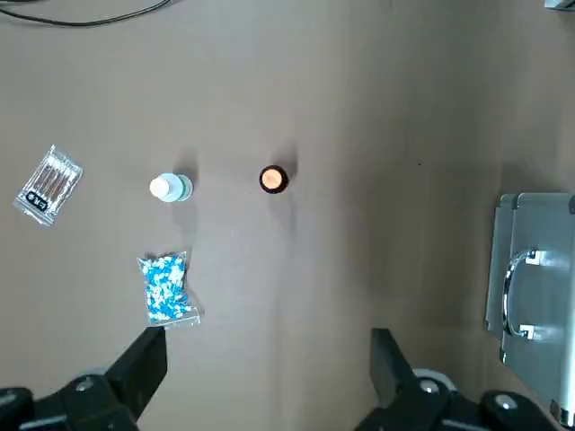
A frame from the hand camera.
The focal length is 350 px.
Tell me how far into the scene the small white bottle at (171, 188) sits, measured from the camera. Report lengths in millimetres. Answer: Around 535 millimetres.
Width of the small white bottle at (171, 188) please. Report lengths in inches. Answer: Around 1.8 inches.
